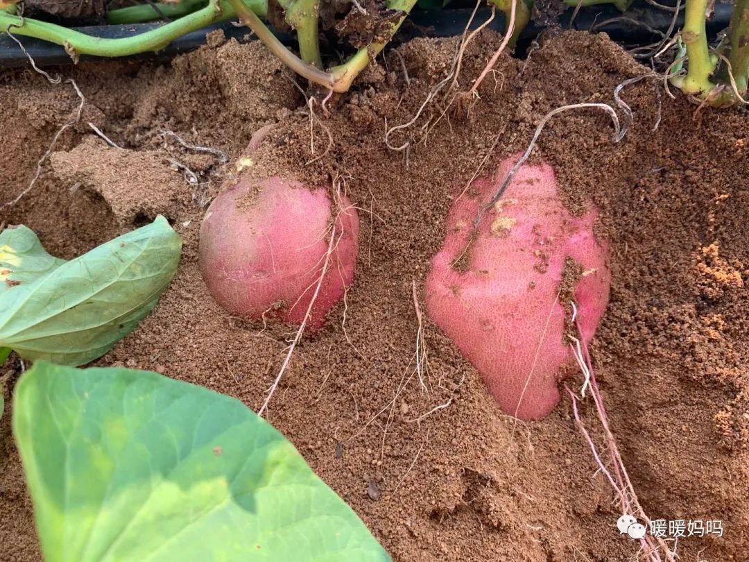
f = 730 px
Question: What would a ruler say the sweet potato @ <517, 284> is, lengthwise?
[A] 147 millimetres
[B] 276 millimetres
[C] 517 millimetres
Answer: A

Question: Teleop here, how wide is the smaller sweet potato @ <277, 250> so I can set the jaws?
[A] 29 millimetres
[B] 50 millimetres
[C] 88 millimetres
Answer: C

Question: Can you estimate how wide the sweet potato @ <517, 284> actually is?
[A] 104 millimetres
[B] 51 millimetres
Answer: A

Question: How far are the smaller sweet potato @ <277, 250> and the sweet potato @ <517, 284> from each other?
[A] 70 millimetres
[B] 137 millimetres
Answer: B

